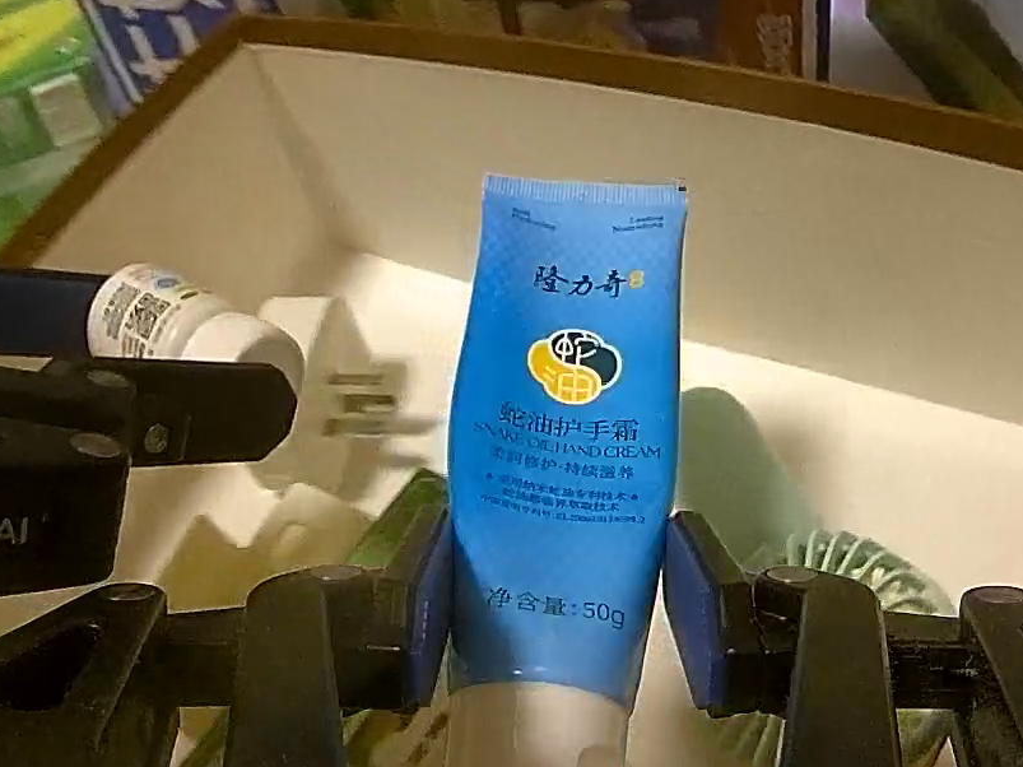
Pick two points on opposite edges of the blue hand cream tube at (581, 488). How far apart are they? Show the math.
Real span ≈ 3.5 cm
Edge pixels: (449, 483), (673, 492)
Apparent span = √((673 - 449)² + (492 - 483)²) = 224 px
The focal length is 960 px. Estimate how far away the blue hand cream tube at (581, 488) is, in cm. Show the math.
Distance = focal length × real span / apparent span = 960 × 3.5 / 224 = 15.0 cm
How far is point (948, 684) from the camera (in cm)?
8.2
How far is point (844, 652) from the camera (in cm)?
8.0
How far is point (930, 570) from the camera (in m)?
0.26
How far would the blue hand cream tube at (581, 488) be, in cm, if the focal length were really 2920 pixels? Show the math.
Distance = focal length × real span / apparent span = 2920 × 3.5 / 224 = 45.6 cm
